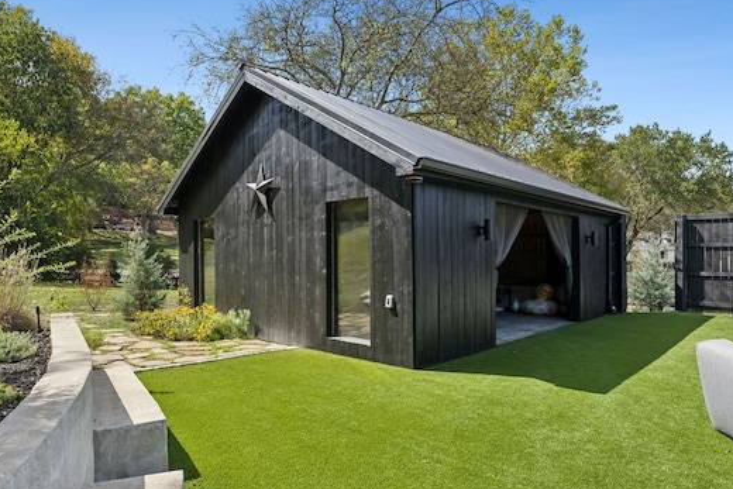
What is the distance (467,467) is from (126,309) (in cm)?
840

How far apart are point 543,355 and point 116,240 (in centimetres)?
3283

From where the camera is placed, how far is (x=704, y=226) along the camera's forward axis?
12.3 m

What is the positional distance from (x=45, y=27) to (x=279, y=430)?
22247 mm

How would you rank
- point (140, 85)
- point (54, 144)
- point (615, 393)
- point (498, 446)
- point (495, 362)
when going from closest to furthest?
point (498, 446)
point (615, 393)
point (495, 362)
point (54, 144)
point (140, 85)

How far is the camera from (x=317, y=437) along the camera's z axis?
363cm

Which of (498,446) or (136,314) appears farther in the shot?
(136,314)

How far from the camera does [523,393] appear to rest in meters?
4.77

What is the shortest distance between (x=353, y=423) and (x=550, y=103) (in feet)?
71.9

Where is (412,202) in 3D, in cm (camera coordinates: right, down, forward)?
(54, -50, 578)

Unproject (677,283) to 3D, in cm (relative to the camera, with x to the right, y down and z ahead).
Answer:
(804, 103, 1271)

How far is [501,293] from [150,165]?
26.1 meters

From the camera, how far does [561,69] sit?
22551 millimetres

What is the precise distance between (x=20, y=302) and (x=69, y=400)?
361 cm

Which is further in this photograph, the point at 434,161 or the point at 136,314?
the point at 136,314

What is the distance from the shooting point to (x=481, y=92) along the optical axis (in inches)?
767

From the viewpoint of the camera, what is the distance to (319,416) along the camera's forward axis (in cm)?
409

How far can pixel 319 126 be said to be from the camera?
6908 mm

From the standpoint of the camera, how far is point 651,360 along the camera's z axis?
20.8 ft

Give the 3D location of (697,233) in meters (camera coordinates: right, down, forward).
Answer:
(8.28, -0.27, 12.36)

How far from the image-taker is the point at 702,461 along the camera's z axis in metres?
3.29

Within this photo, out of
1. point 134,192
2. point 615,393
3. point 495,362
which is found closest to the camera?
point 615,393

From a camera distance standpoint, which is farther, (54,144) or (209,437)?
(54,144)
